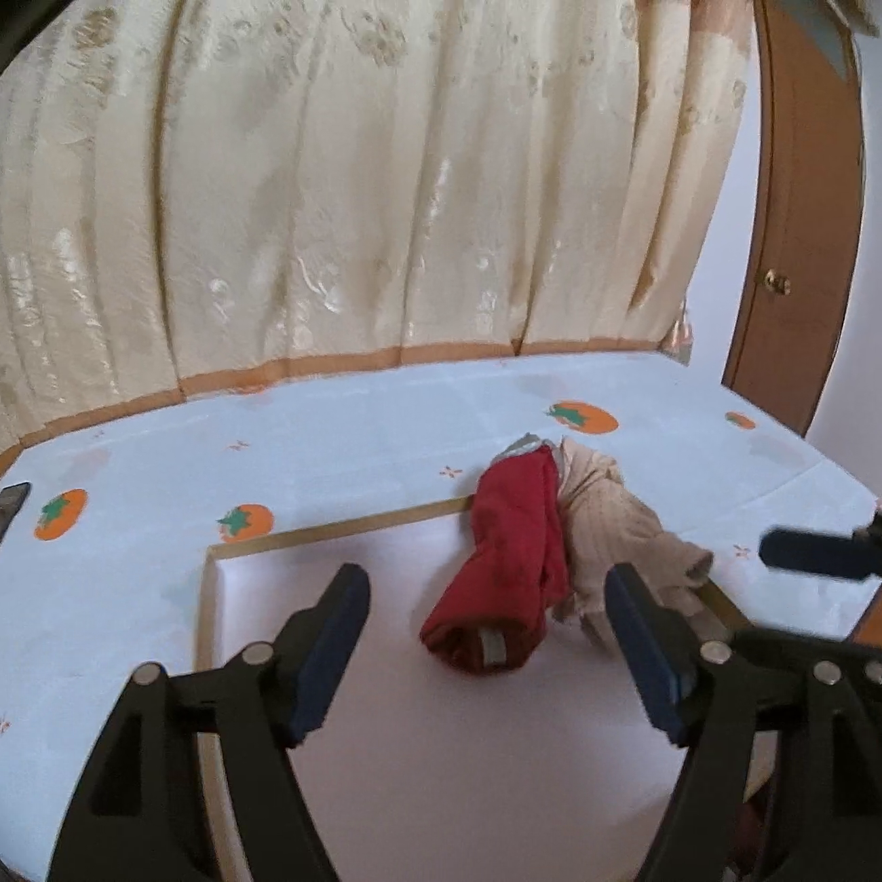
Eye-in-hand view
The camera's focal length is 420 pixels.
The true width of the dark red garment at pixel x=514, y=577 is 0.056m.
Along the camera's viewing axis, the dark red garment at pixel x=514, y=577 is 0.204m out.
